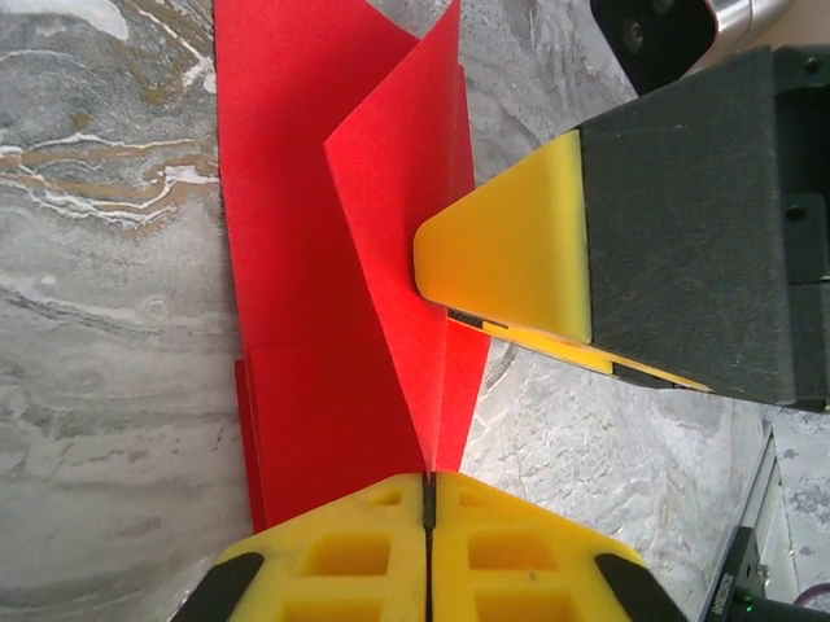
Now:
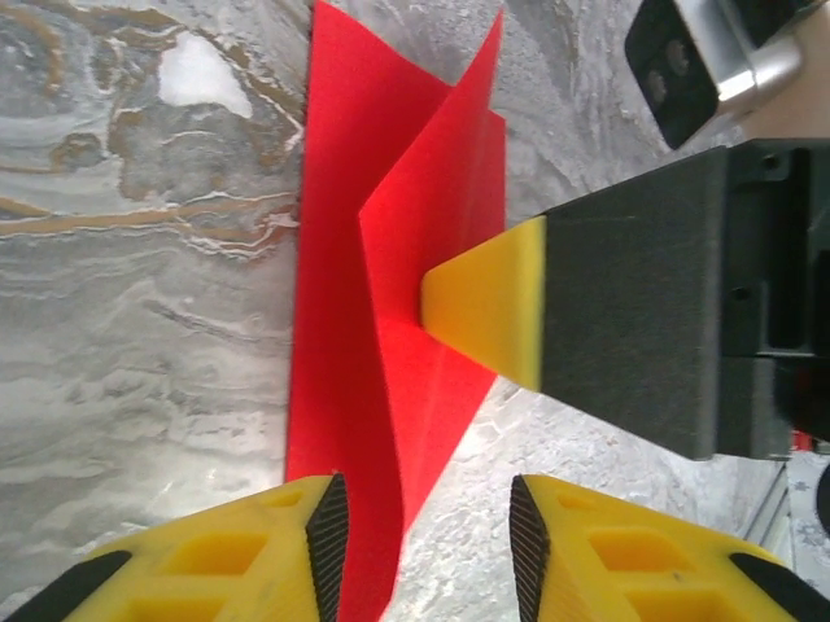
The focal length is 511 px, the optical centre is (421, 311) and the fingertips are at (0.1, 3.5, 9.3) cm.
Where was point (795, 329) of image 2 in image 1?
out of view
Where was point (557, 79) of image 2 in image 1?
[515, 27]
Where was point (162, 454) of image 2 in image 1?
[20, 496]
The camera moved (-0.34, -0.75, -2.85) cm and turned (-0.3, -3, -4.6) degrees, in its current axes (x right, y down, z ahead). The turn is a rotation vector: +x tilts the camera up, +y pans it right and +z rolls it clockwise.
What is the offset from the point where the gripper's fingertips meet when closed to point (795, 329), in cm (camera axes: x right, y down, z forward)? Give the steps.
Same point in image 1: out of view, so can't triangulate
Estimated depth: about 10.0 cm
Right of the camera = (x - centre x) * depth / focal length = (795 - 421) * 10.0 / 511 = 7.3 cm
Down from the camera = (y - centre y) * depth / focal length = (329 - 311) * 10.0 / 511 = 0.4 cm
From the fingertips = (right, down, depth) - fingertips = (7.3, 0.4, 10.0) - (0.1, 3.5, 9.3) = (7.2, -3.1, 0.7) cm
Would the fingertips close on that exact spot? no
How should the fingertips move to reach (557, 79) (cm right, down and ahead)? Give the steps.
Same point in image 1: (515, 27)
Lens distortion: small
With the camera's turn undone = (515, 27) rotated by (0.3, 3, 4.6) degrees = (566, 30)
Disparity in y = 30 - 79 = -49 px
Pixels from centre = 30 - 311 = -281 px
Depth = (focal length * move down - pixels from centre * move ahead) / disparity = (511 * (-0.75) - (-281) * (-2.85)) / (-49) = (-383.25 - 800.85) / (-49) = -1184.1 / (-49) = 24.2 cm
Right of the camera: about 6.5 cm
Down from the camera: about -11.1 cm
From the fingertips = (right, down, depth) - fingertips = (6.5, -11.1, 24.2) - (0.1, 3.5, 9.3) = (6.4, -14.6, 14.9) cm
Would the fingertips close on that exact spot? no
